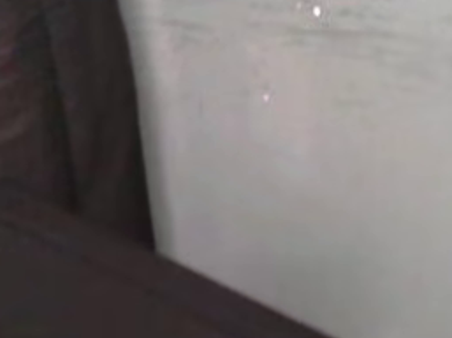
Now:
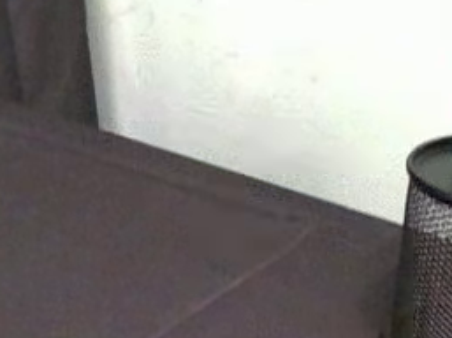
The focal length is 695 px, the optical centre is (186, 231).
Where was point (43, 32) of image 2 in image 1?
[96, 127]
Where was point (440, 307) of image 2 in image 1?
out of view
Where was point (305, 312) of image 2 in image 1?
out of view
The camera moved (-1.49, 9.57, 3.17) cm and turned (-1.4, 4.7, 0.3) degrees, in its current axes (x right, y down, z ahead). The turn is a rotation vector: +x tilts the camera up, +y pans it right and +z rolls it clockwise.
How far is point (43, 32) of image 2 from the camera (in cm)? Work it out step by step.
Match in image 1: (96, 127)
Lens distortion: small
Without the rotation = (96, 127) rotated by (1.4, -4.7, -0.3) degrees = (36, 109)
Shift in y = 109 - 32 = 77 px
Pixels from centre = 109 - 231 = -122 px
Depth = (focal length * move down - pixels from centre * move ahead) / shift = (695 * 9.57 - (-122) * 3.17) / 77 = (6651.15 - (-386.74)) / 77 = 7037.89 / 77 = 91.4 cm
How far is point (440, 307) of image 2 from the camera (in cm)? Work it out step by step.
Match in image 1: out of view, so can't triangulate
Estimated depth ≈ 29.3 cm
